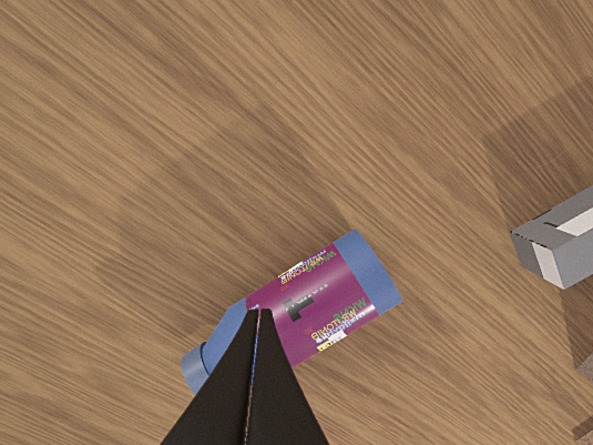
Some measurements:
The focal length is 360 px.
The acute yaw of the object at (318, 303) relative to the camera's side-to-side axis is 32°.
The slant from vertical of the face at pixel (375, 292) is 88°.
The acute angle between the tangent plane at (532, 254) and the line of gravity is 0°.
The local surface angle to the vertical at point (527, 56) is 90°.
